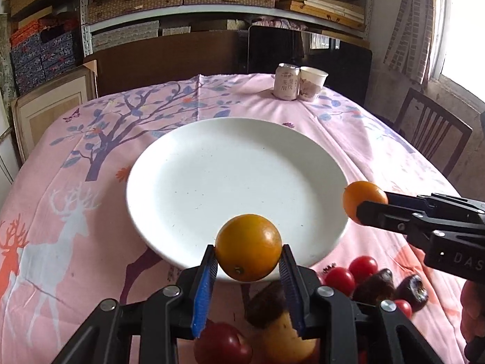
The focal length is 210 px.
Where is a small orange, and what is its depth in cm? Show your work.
Pixel: (248, 244)
Edges: (224, 272), (272, 223)
Apparent size = sqrt((272 - 224)**2 + (272 - 223)**2) = 69 px
True size ~ 3.7 cm
Distance = focal length * true size / apparent size = 210 * 3.7 / 69 = 11.3 cm
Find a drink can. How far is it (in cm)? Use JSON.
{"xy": [287, 82], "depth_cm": 46.9}
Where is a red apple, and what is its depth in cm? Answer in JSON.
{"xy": [223, 347], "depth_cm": 11.3}
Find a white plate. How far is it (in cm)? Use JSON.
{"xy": [188, 178], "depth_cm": 26.2}
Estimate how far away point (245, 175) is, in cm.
27.5
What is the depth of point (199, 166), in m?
0.28
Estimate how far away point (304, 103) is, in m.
0.49
